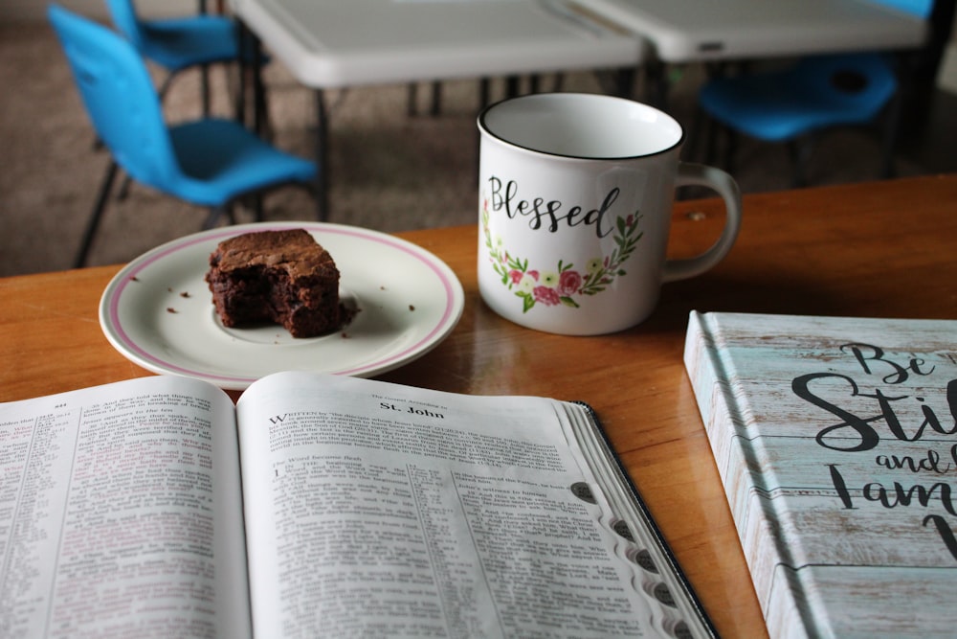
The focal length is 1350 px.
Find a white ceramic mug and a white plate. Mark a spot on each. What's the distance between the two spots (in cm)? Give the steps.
White ceramic mug: at (584, 210), depth ≈ 55.7 cm
White plate: at (240, 357), depth ≈ 56.1 cm
Gap across the image ≈ 15.5 cm
Depth gap = 56.1 − 55.7 = 0.4 cm
Distance = √(gap across the image² + depth gap²) = √(15.5² + 0.4²) = 15.5 cm
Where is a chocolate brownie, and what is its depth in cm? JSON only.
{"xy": [277, 283], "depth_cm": 57.6}
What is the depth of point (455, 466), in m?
0.495
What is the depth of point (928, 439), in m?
0.500
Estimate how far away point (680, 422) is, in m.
0.549
